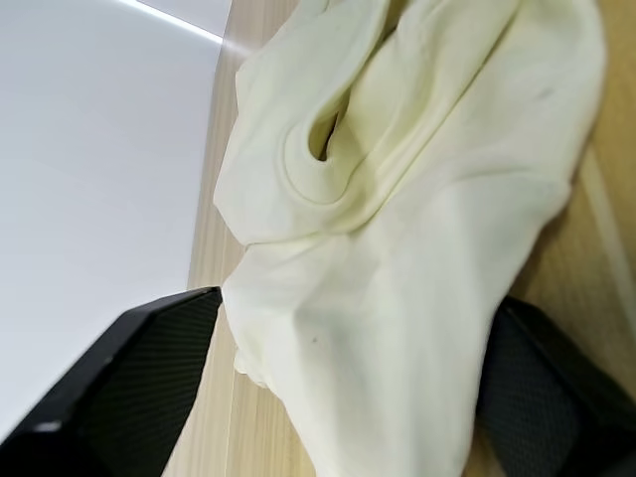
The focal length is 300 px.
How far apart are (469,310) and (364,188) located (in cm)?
6.2

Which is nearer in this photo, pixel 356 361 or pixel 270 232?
pixel 356 361

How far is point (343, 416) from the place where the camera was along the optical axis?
3.19 inches

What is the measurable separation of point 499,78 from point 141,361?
0.397 feet

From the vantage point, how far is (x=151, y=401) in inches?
2.51

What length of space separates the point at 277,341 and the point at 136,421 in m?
0.045

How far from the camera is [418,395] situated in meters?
0.074

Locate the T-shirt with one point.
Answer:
[388,329]

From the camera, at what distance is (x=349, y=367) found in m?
0.084

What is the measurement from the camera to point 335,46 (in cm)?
11.2

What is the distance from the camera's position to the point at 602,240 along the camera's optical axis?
7.6 cm

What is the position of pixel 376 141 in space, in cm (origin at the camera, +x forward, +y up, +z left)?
(11.1, 4.3, -2.0)

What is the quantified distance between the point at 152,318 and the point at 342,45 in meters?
0.112

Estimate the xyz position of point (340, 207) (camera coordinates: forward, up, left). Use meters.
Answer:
(0.116, 0.020, -0.007)

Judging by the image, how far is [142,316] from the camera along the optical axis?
6.6cm

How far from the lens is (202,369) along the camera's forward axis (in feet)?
0.280

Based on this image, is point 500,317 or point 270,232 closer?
point 500,317

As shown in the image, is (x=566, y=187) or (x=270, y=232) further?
(x=270, y=232)
